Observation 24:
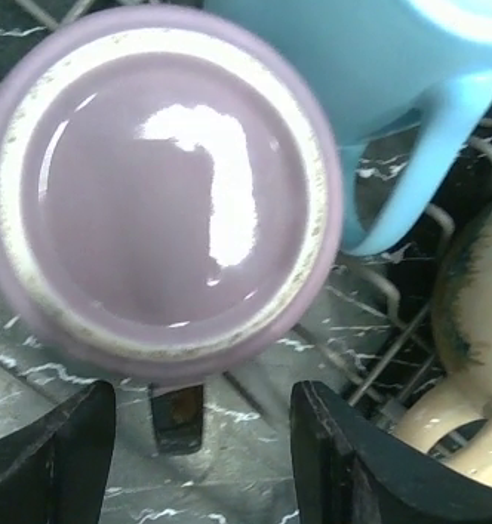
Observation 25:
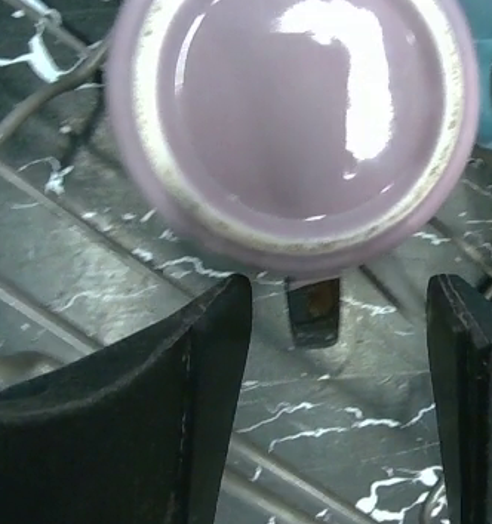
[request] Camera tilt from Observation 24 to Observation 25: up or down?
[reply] down
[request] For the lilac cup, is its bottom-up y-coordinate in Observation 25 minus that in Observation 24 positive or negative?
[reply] positive
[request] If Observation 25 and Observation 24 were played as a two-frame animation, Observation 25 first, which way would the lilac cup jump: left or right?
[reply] left
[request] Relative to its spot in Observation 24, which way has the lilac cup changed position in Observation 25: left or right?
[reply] right
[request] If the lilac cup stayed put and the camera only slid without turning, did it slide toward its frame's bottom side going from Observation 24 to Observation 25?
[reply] yes
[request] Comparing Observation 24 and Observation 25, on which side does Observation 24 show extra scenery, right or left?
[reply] right
